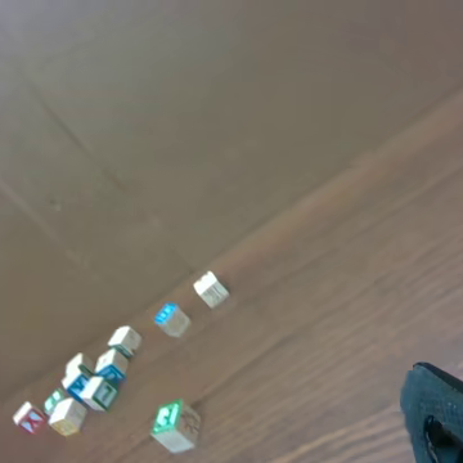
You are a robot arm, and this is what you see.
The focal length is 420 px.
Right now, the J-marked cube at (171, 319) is forty-five centimetres from the gripper tips.
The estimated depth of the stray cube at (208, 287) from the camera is fifty-three centimetres.
